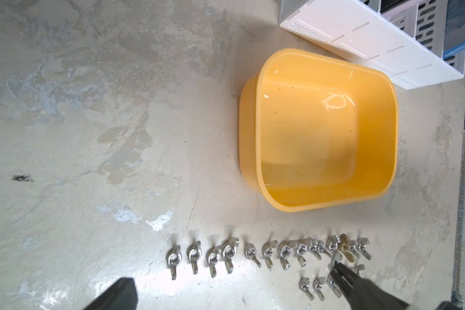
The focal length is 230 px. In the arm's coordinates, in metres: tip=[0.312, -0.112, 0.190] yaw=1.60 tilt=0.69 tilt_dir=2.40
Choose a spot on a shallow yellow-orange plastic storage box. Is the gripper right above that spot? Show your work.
Shallow yellow-orange plastic storage box: pixel (319, 105)
Where the gripper would land: (165, 210)
Gap right in the image ~ 0.220 m
Gap up in the image ~ 0.130 m
Image right, in the arm's axes = (cos(yaw), sin(yaw)) = (cos(1.60), sin(1.60)) = (-0.029, 1.000)
Image up, in the arm's axes = (-sin(yaw), cos(yaw)) = (-1.000, -0.029)
Move = gap right * image right + gap up * image up = 0.220 * (-0.029, 1.000) + 0.130 * (-1.000, -0.029) = (-0.136, 0.216) m
New position = tip + move = (0.312, -0.112) + (-0.136, 0.216) = (0.176, 0.104) m
Length of the move = sqrt((-0.136)**2 + 0.216**2) = 0.255 m
Lined up (within 0.02 m)? 0.255 >= 0.02, so no
